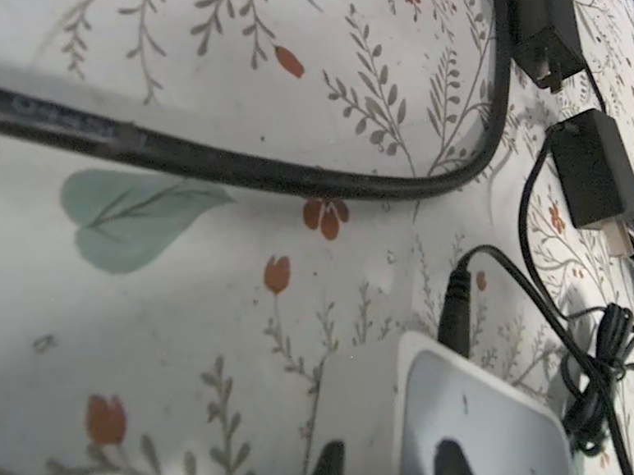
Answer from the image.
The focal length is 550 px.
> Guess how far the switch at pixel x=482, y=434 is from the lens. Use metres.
around 0.118 metres
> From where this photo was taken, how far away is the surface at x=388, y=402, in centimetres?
around 10.5 centimetres
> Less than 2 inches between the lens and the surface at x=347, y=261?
no
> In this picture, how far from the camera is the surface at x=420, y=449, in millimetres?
around 104 millimetres
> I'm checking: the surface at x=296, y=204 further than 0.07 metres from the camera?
yes
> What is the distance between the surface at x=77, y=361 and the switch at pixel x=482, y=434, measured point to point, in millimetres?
around 78 millimetres
